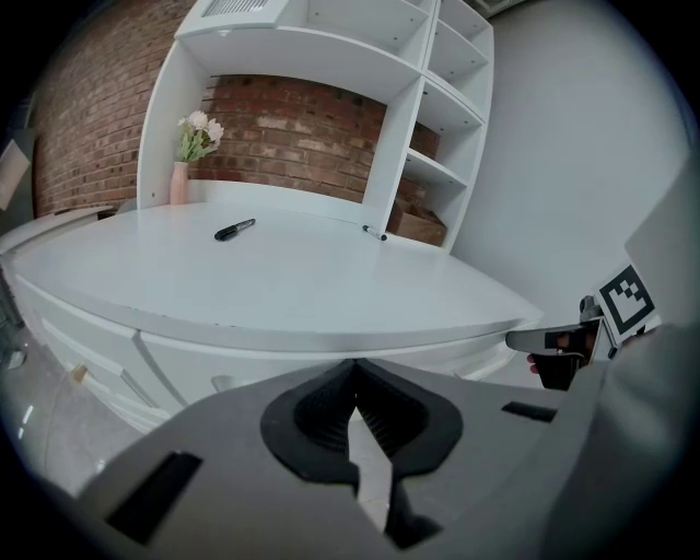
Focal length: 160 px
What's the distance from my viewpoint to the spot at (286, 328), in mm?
95 mm
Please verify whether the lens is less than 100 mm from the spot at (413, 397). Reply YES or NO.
YES
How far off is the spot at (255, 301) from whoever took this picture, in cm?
10.5 cm
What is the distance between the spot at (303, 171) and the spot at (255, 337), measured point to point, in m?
0.682 m
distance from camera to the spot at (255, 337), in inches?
3.5 in
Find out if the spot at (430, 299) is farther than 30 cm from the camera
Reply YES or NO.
NO
